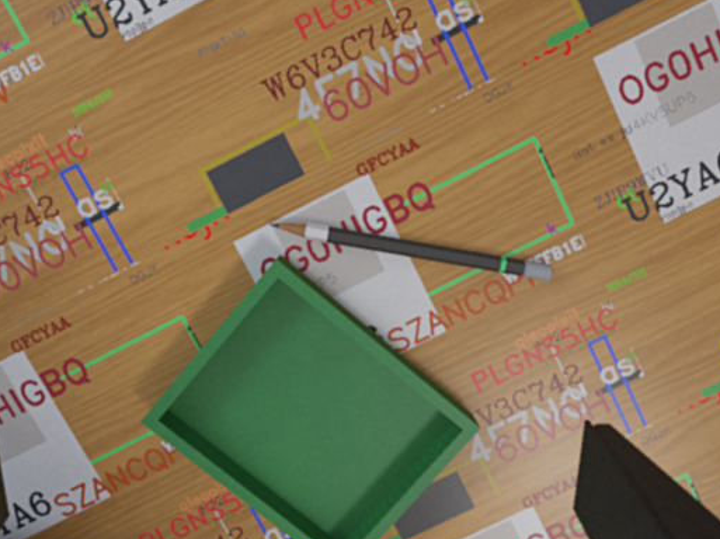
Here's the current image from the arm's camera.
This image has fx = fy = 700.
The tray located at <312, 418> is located 218 mm from the end effector's fingertips.
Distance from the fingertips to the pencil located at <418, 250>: 207 mm.
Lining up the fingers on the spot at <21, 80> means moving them 123 mm to the left and 44 mm up.
